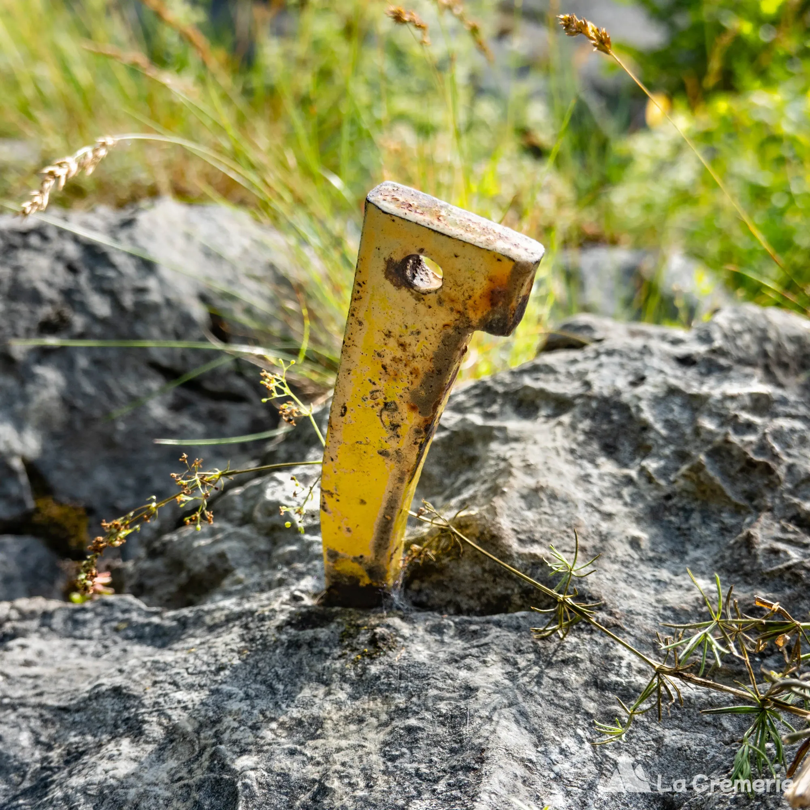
Quick question, how long is the dried flower cluster at (66, 173), in centimeters?
Answer:
3.8
teleop here, will the dried flower cluster at (66, 173) fit between the pads at 2 cm open? Return a boolean.
Answer:
True
How far does the thin wiry stem at (606, 47) lie from the point of view of this shot, in centimeters?
Answer:
36.8
Could you estimate how far the dried flower cluster at (66, 173) is from the camera, in centimeters?
Answer:
34.8
